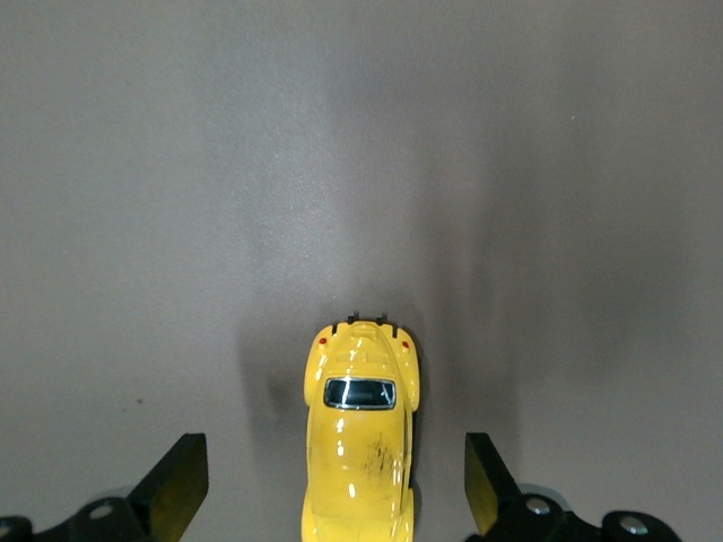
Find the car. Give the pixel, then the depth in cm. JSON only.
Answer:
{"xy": [358, 452], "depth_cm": 15.2}

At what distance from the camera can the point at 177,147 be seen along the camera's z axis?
171mm

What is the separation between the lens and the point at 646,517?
96 millimetres

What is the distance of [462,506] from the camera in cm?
18.7

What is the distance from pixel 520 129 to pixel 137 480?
220 mm

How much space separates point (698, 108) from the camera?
0.158 meters

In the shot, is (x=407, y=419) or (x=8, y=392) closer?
(x=407, y=419)

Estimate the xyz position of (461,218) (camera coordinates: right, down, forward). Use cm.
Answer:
(3.7, -2.2, 16.9)

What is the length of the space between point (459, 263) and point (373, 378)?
0.056m

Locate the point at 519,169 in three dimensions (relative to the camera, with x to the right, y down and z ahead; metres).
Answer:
(0.058, -0.040, 0.165)

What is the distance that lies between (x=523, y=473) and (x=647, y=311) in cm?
8.3

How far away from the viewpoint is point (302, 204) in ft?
0.563

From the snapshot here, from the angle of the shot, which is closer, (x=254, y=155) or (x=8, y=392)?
(x=254, y=155)

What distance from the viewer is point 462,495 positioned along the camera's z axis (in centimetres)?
18.7

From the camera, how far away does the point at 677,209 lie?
0.164 m

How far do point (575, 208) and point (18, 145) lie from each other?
221 millimetres

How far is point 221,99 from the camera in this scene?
0.167 meters
